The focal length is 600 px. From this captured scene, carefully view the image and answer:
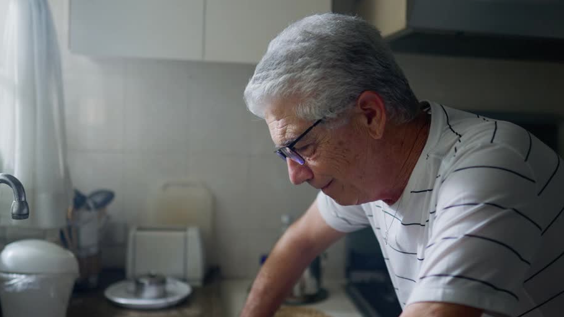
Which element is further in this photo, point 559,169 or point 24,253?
point 24,253

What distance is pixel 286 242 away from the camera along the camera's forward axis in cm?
144

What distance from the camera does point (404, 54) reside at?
2237 mm

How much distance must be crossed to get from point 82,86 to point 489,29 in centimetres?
136

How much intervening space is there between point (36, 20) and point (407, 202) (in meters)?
1.17

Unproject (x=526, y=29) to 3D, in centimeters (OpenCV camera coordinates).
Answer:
(67, -36, 164)

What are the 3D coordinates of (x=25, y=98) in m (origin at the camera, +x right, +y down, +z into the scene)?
(-0.69, -0.16, 1.63)

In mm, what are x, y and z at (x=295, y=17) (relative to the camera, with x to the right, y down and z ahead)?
(41, -442, 1872)

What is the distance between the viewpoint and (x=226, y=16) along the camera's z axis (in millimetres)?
1851

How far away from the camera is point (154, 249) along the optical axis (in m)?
2.00

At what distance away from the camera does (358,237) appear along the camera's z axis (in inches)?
88.6

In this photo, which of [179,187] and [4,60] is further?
[179,187]

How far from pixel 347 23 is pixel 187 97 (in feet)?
4.12

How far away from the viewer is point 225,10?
185cm

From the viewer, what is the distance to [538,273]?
928 mm

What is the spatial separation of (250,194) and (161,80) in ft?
1.73

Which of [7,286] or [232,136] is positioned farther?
[232,136]

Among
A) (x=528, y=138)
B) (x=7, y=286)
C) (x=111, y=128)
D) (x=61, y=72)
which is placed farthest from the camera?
(x=111, y=128)

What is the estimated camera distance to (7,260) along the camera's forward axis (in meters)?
1.42

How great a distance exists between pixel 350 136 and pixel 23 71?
40.9 inches

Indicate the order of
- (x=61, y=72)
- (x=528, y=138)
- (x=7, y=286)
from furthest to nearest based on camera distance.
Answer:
(x=61, y=72)
(x=7, y=286)
(x=528, y=138)

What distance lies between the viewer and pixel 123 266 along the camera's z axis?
7.23 ft

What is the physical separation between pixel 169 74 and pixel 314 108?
1.28 m
